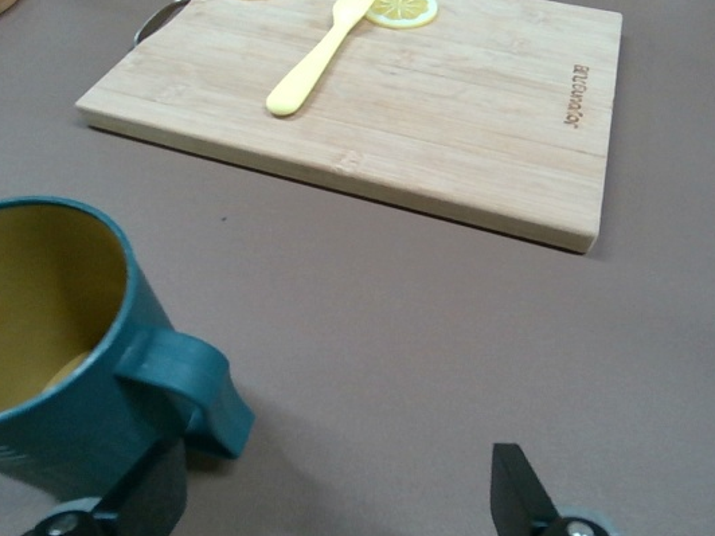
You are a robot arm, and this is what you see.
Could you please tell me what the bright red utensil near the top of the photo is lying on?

The utensil is actually pale yellow rather than red, and it is lying on a wooden board.

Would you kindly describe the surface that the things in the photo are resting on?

They are resting on a plain, greyish-brown surface.

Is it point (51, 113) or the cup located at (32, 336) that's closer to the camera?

The cup located at (32, 336)

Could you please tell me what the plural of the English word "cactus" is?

Cacti or cactuses

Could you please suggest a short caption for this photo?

Blue mug and wooden cutting board

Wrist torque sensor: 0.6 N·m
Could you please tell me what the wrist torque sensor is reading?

0.6 N·m

